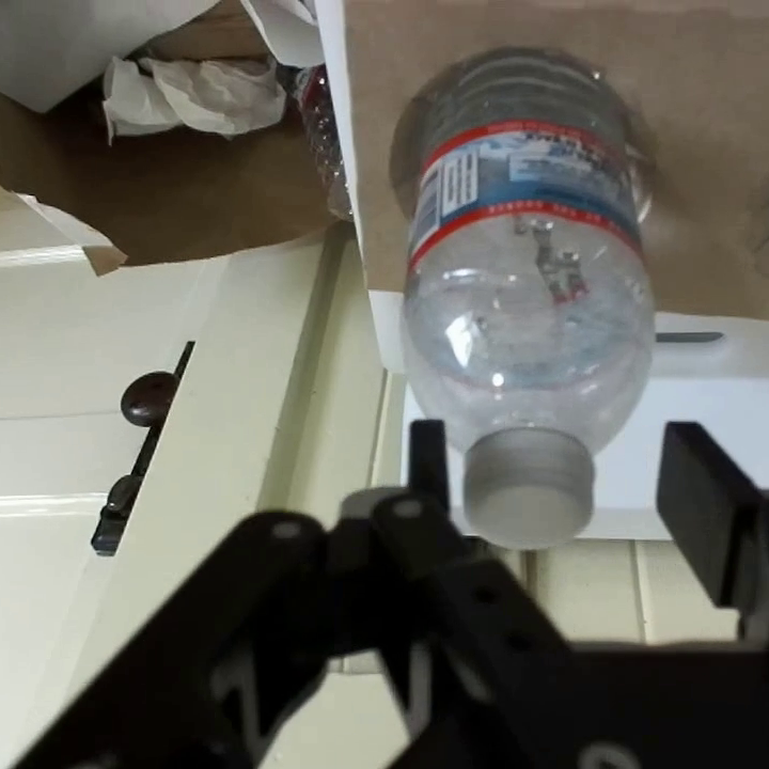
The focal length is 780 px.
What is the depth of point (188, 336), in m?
0.810
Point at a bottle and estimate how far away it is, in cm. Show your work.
Pixel: (527, 319)
Edge pixels: (403, 304), (650, 292)
Apparent span = √((650 - 403)² + (304 - 292)²) = 247 px
Physical span ≈ 5.8 cm
Depth = focal length × physical span / apparent span = 780 × 5.8 / 247 = 18.3 cm
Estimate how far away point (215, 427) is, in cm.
55.1
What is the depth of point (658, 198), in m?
0.244
